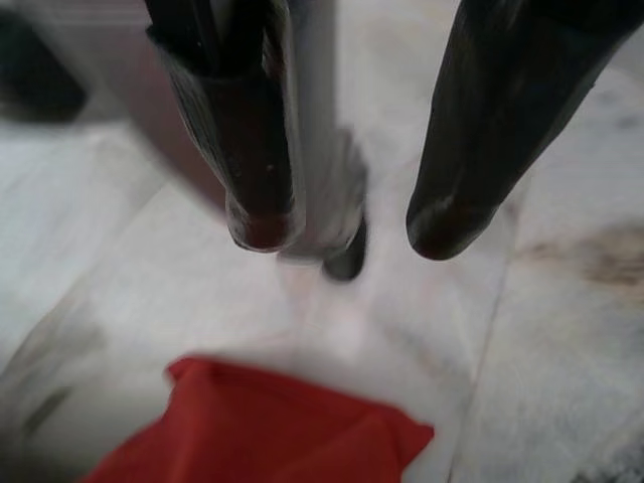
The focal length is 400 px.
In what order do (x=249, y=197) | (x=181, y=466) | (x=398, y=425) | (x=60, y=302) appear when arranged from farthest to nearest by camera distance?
(x=60, y=302) > (x=398, y=425) > (x=181, y=466) > (x=249, y=197)

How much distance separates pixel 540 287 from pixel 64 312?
28.58 inches

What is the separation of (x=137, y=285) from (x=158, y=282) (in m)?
0.04

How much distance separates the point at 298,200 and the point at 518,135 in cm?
4.2

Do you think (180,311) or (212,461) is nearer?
(212,461)

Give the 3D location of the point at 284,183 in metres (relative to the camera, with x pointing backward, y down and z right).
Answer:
(-0.071, -0.011, -0.007)

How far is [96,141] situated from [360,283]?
0.49 m

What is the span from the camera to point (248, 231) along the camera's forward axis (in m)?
0.09

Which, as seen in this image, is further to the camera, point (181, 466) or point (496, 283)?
point (496, 283)

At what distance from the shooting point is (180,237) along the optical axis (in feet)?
2.01

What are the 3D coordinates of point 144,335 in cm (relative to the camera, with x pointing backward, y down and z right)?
(-60.4, 13.7, -27.5)

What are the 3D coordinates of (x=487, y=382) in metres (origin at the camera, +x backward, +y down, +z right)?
(-0.563, 0.196, 0.232)

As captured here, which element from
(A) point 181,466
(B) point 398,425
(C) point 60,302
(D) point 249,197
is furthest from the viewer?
(C) point 60,302

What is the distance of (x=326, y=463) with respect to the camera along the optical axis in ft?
1.28

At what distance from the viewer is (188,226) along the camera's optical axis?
2.017 feet

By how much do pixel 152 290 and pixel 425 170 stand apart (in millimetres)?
602

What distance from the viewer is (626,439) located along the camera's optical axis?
0.54 metres

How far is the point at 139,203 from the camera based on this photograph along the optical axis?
2.054ft

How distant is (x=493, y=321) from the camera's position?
57.1cm

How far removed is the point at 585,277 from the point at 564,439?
22.9 centimetres

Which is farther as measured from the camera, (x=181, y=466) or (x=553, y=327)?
(x=553, y=327)

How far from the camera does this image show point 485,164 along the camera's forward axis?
0.07 metres

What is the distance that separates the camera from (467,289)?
0.58 m
